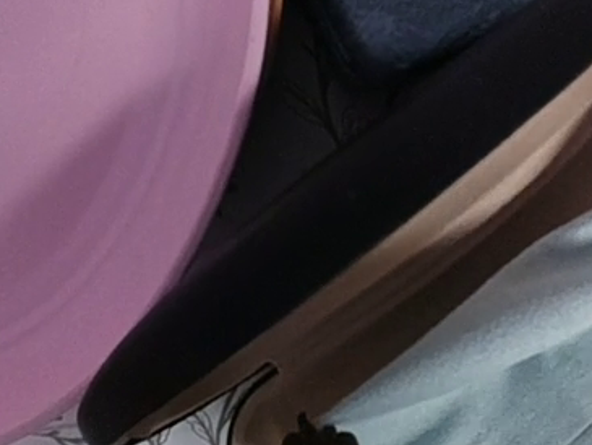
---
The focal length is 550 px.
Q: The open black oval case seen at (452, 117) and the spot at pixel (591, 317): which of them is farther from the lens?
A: The spot at pixel (591, 317)
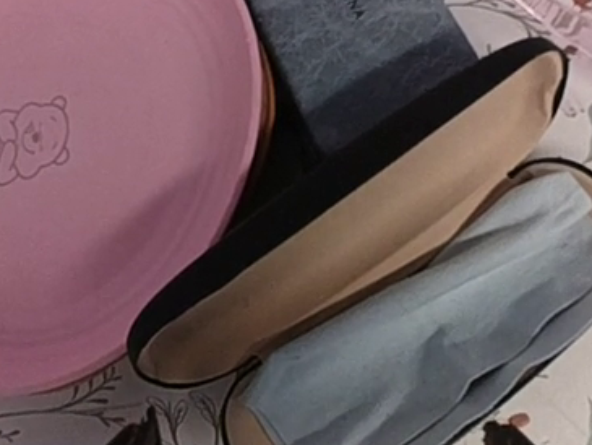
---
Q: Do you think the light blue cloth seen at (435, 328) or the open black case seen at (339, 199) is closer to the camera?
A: The open black case
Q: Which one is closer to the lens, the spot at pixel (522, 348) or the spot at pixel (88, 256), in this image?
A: The spot at pixel (522, 348)
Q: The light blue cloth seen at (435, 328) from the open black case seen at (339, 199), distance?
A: 75 mm
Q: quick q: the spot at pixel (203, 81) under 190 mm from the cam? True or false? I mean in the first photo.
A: True
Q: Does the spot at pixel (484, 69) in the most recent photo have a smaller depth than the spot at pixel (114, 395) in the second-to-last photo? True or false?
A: False
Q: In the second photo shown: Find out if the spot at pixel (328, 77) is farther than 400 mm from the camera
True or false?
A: False
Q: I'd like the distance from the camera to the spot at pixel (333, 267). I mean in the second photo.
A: 167 mm
